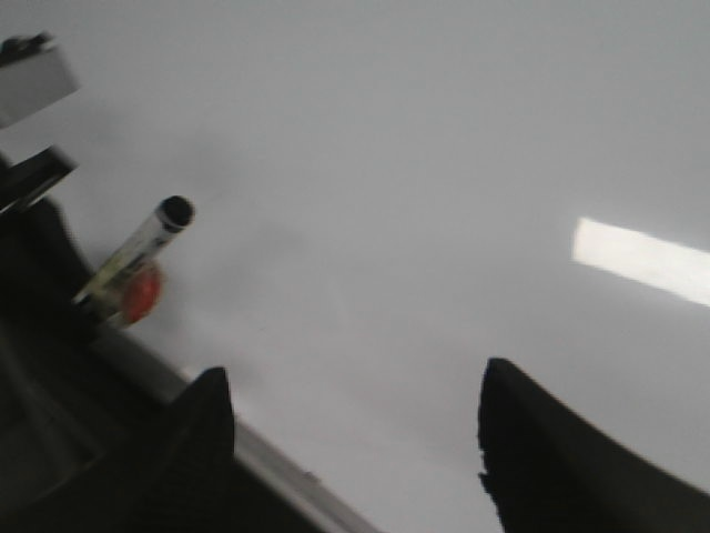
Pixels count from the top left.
The real-world distance between the marker at [132, 255] and the spot at [391, 484] is approximately 0.182 m.
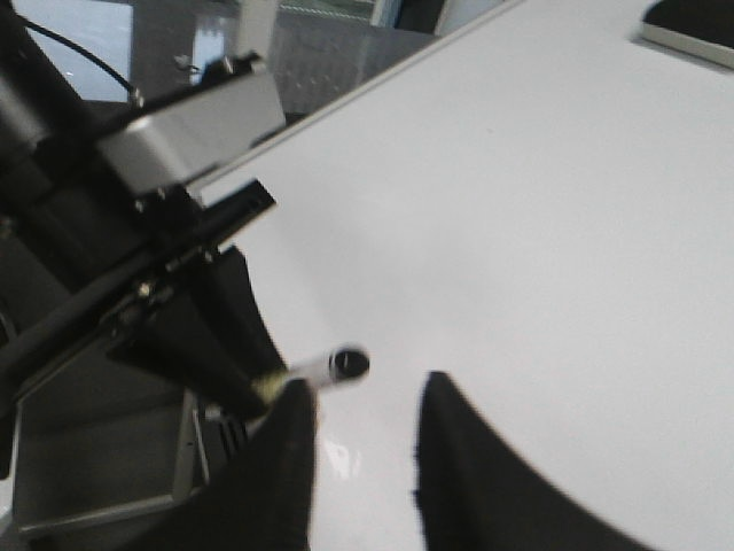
The real-world distance between the spot at [595, 29] and the whiteboard at [515, 207] is approximately 0.254 m.
